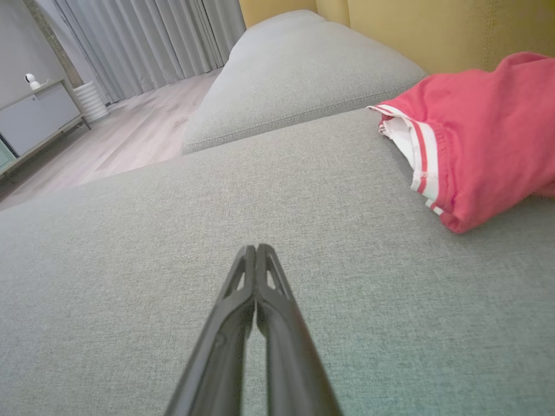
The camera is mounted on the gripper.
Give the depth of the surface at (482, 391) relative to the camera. The depth is 5.1in.
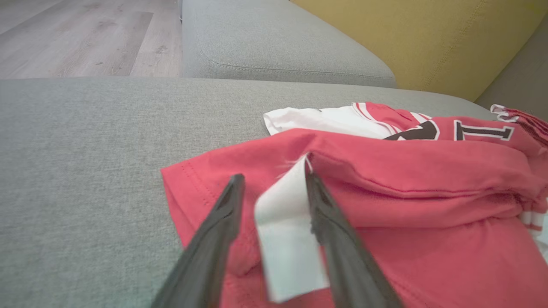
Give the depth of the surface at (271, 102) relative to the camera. The depth is 9.2in.
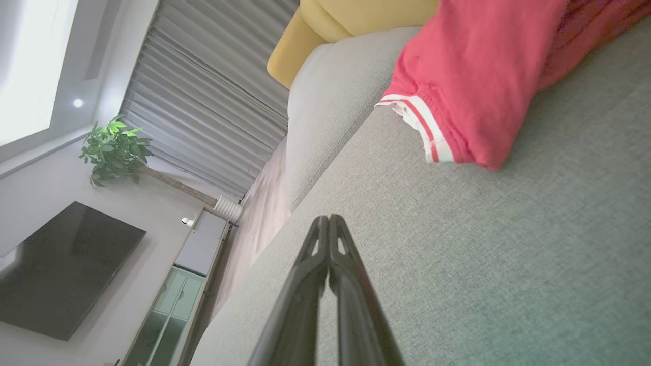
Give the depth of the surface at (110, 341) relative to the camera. The depth is 71.2in.
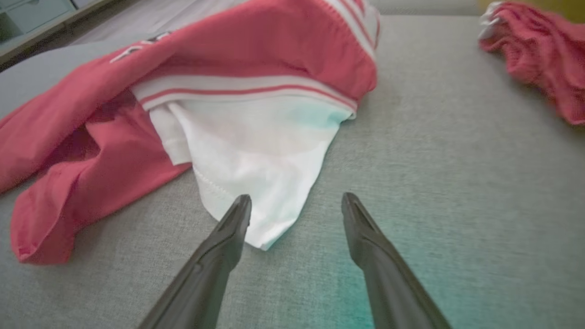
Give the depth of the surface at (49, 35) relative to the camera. The depth is 62.4in.
